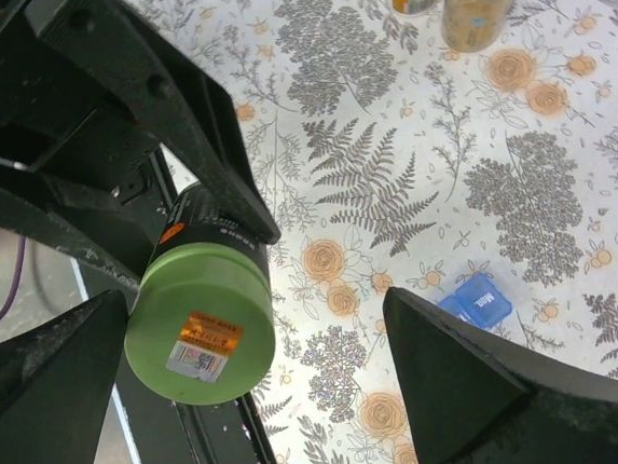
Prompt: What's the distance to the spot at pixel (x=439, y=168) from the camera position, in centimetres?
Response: I'd say 43.8 centimetres.

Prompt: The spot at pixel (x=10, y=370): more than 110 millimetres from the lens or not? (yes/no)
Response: No

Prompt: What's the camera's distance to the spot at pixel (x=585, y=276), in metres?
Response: The depth is 0.404 metres.

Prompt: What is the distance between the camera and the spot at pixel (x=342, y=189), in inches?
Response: Roughly 17.8 inches.

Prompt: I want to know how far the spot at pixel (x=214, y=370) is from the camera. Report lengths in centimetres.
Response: Its depth is about 15.2 centimetres.

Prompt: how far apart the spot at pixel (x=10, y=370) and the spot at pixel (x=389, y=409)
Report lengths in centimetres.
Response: I'd say 38.5 centimetres.

